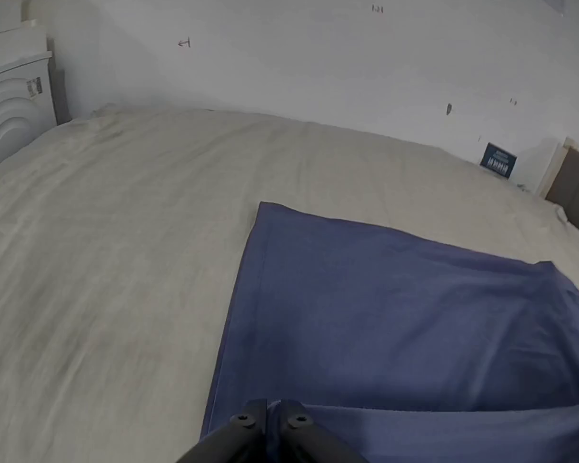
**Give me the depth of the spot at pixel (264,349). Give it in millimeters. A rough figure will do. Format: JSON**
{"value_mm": 194}

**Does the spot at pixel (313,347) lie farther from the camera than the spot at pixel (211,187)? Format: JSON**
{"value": false}

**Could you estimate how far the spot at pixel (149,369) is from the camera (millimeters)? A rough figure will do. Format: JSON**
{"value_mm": 165}

